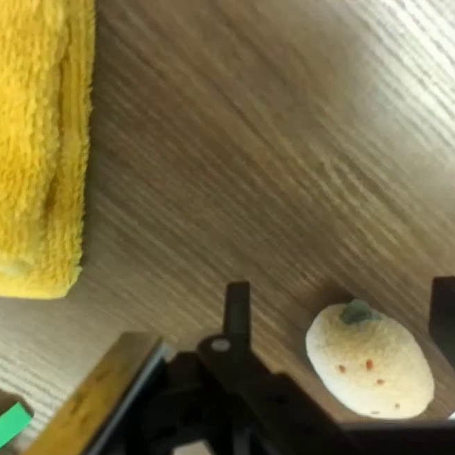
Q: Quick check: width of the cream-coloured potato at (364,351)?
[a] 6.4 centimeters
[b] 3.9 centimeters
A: b
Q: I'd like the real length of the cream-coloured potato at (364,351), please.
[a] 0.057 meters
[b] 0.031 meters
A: a
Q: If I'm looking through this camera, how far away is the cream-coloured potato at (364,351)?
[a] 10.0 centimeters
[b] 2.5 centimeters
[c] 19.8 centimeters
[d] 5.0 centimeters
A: c
